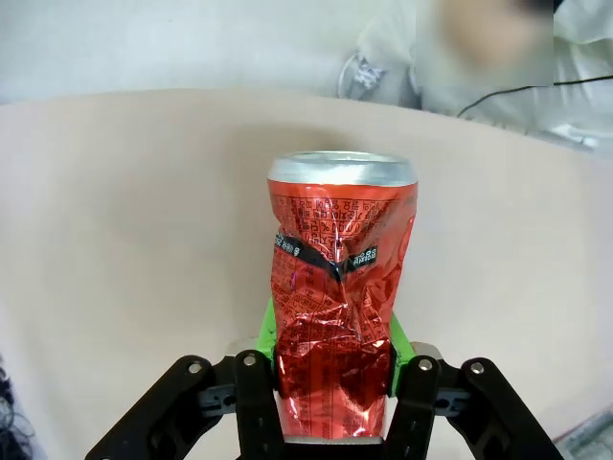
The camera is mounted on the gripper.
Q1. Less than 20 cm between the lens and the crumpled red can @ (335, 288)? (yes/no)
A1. yes

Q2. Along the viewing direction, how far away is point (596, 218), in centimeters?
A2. 20.4 cm

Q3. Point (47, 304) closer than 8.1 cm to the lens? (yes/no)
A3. no

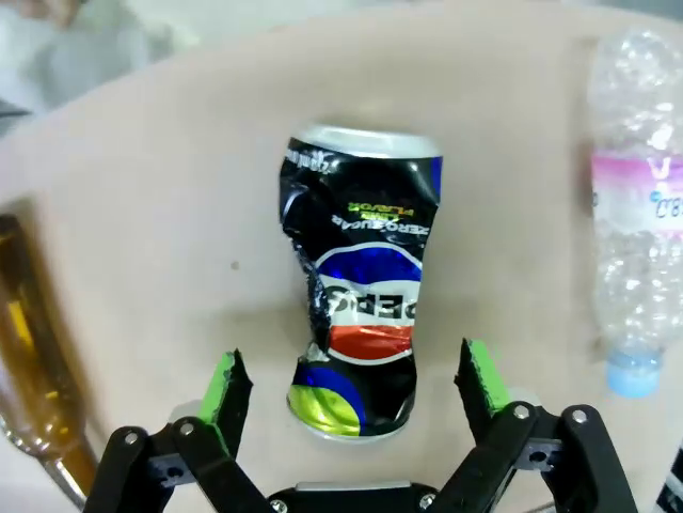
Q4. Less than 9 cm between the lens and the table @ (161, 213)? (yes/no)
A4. no

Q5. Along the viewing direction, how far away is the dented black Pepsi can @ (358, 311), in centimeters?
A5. 13.1 cm

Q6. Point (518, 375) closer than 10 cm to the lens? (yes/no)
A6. no

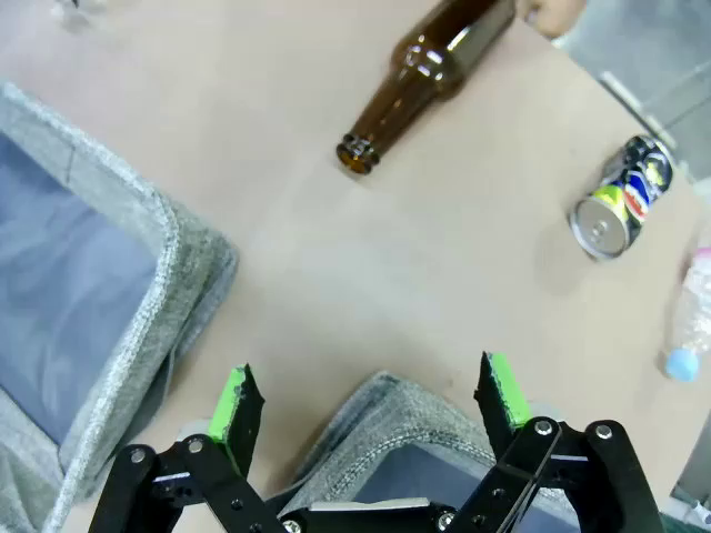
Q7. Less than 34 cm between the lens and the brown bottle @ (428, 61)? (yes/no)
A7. yes

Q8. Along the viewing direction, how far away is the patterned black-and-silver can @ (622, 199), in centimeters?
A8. 23.9 cm

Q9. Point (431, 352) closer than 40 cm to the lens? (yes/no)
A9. yes

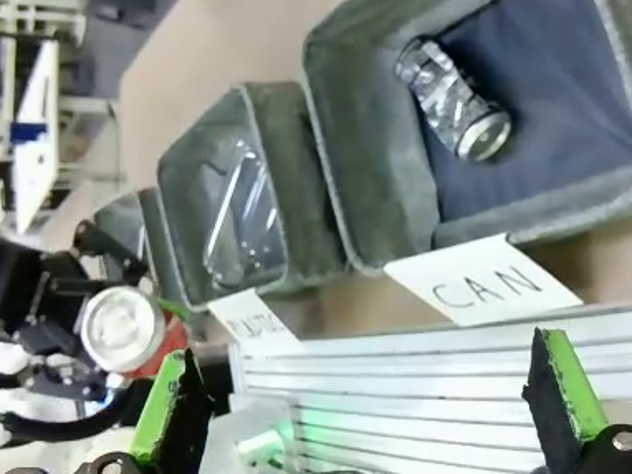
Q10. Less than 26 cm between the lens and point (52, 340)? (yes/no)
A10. no

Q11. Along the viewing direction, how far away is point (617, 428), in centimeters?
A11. 9.6 cm

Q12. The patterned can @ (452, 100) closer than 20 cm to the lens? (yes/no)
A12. no

